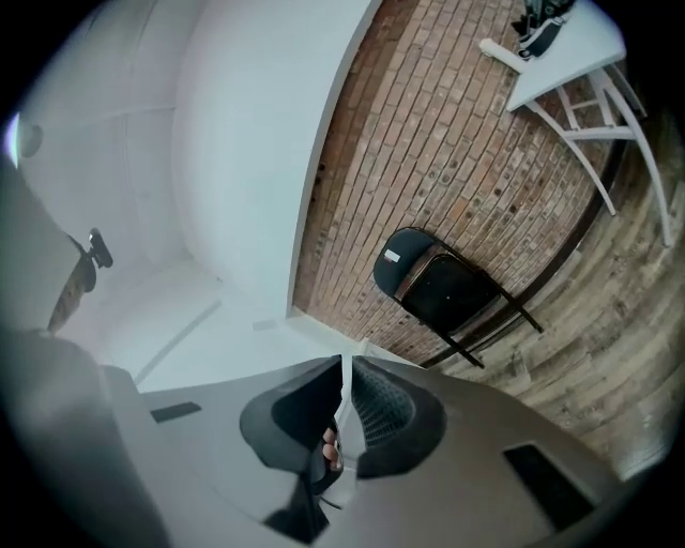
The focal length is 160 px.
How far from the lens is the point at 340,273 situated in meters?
1.062

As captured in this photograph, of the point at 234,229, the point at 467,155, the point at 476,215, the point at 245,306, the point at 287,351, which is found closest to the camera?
the point at 467,155

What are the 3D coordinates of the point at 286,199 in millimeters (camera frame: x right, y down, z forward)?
(-301, -390, 747)

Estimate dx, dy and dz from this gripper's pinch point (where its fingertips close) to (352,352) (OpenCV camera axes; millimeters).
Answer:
(68, 629, 1257)

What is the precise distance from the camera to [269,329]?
52.78 inches

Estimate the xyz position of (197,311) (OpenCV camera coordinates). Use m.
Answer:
(-1.432, 0.345, 1.218)

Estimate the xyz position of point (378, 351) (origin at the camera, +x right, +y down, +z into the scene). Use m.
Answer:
(0.216, 0.501, 1.007)

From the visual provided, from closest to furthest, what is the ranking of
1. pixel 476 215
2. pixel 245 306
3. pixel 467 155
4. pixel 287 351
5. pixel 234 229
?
pixel 467 155 < pixel 476 215 < pixel 234 229 < pixel 287 351 < pixel 245 306

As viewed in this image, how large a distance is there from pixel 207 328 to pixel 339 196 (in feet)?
5.125

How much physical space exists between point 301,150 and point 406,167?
18.23 inches

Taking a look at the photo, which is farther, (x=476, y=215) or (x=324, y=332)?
(x=324, y=332)

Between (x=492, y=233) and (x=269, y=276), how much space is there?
1396mm

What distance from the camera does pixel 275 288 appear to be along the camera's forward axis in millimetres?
1199

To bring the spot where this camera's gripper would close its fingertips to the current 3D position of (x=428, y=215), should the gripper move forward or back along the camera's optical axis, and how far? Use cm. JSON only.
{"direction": "forward", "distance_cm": 57.1}

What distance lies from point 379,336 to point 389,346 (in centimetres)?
14.3

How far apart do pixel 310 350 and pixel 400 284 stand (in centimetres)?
94.5

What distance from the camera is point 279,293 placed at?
1.215 metres

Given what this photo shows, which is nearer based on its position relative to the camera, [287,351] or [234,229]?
[234,229]

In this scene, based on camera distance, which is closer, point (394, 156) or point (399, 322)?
point (394, 156)

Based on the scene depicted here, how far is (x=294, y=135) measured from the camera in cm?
55.4

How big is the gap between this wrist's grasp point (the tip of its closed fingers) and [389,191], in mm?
764

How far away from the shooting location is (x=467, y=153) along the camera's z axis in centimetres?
47.2

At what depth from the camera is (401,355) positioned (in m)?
1.318

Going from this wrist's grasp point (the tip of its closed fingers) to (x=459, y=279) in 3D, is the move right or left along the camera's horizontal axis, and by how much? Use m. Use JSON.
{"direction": "right", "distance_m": 0.541}

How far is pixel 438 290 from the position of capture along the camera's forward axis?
29.39 inches

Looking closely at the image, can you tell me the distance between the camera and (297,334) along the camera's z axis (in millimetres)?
1351

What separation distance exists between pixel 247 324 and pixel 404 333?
52.96 inches
